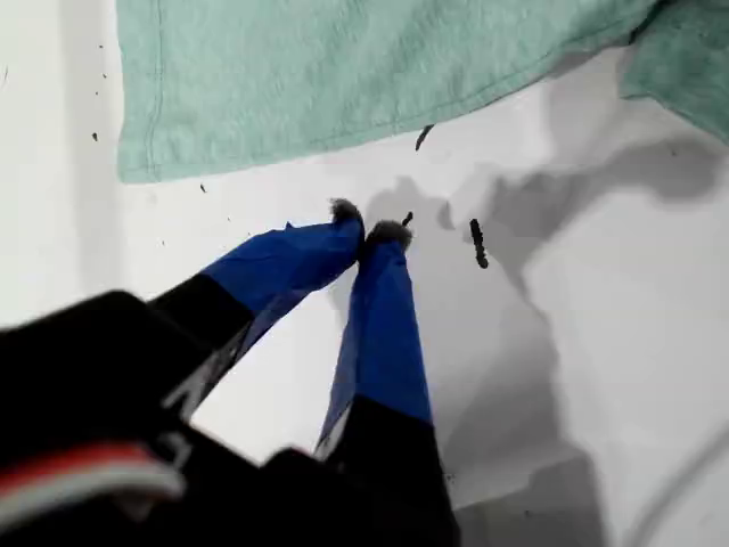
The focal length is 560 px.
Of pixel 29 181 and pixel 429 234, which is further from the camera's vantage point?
pixel 29 181

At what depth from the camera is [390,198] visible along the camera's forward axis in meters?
0.194

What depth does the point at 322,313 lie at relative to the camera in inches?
8.44

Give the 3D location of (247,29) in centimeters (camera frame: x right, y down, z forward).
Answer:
(-4.2, -9.1, 20.9)

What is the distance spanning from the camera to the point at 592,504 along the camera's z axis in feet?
0.581

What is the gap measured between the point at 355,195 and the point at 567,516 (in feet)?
0.420

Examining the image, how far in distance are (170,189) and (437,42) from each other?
5.09 inches

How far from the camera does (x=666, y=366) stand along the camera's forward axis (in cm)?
16.0

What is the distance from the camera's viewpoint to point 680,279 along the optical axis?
6.10 inches

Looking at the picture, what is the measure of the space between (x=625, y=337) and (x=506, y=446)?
0.054m

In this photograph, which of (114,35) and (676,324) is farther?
(114,35)

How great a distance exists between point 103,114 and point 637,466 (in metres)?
0.250

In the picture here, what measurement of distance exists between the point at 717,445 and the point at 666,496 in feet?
0.071

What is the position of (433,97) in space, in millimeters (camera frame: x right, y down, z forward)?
(23, -56, 179)

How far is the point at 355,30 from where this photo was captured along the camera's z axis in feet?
0.617

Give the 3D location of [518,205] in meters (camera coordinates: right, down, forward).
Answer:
(0.049, -0.021, 0.174)

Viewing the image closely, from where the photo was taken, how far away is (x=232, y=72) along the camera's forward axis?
0.706ft

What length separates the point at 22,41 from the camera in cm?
26.8

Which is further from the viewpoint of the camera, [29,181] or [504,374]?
[29,181]

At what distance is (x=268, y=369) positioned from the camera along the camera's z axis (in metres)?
0.231

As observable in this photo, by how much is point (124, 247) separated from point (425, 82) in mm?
160
